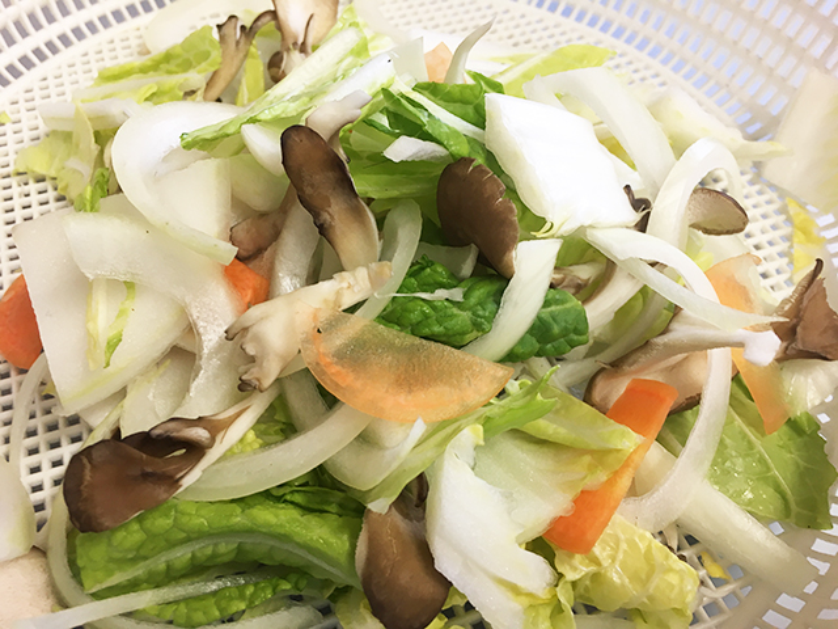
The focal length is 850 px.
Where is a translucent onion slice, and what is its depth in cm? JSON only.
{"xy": [174, 282], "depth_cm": 20.1}
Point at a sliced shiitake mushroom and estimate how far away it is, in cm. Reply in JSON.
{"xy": [135, 471], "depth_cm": 17.7}
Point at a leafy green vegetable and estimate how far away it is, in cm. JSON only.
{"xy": [225, 540], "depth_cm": 19.0}
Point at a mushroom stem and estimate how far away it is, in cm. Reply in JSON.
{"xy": [233, 51], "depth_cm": 25.1}
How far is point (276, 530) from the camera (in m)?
0.187
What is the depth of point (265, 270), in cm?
20.9
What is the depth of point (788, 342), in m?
0.214
